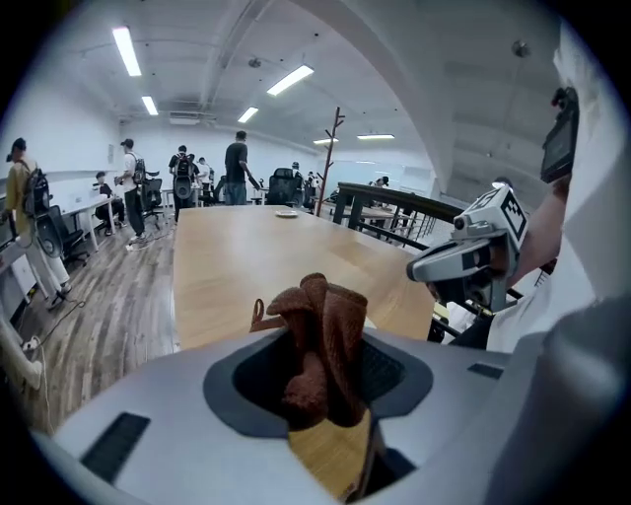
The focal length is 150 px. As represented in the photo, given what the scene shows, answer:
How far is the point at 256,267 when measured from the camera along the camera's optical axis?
320 millimetres

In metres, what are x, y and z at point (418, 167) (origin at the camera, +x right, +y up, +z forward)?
(3.172, 2.682, 3.753)

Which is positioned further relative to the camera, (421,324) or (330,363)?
(421,324)

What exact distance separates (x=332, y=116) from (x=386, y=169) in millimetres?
2407

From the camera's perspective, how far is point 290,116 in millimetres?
3747

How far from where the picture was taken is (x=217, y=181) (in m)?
4.196

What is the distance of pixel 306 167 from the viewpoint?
5.456m

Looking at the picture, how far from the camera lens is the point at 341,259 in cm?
43.4

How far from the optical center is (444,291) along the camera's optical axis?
0.511ft

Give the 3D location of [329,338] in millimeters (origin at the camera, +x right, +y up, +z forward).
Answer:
(9, -59, 93)

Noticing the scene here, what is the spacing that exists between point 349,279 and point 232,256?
0.959 feet

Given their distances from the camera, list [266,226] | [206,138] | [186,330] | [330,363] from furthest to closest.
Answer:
[206,138]
[266,226]
[186,330]
[330,363]

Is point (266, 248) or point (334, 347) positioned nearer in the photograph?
point (334, 347)

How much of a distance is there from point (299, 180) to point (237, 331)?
234.2 cm

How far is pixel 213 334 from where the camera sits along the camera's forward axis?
152mm

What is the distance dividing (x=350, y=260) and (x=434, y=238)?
15.378ft

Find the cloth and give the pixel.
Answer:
(322, 331)

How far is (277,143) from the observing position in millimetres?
4480
